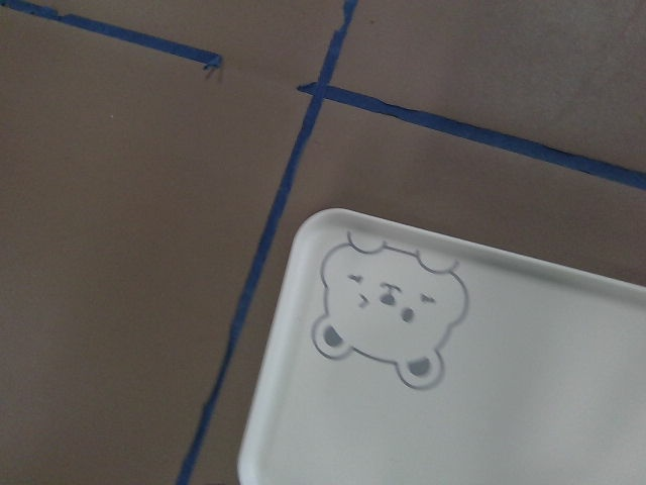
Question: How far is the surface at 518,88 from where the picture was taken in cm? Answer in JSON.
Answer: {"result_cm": 31.3}

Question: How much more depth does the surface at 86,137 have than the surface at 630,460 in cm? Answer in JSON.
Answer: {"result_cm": 12.3}

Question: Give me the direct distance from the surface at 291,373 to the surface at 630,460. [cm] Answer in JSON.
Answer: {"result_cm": 22.2}

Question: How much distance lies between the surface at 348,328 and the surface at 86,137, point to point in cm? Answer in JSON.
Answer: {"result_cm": 28.1}

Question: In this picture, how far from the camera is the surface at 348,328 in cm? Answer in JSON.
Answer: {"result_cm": 33.3}

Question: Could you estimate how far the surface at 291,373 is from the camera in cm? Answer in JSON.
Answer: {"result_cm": 34.2}

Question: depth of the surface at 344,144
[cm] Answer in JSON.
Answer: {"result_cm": 34.3}

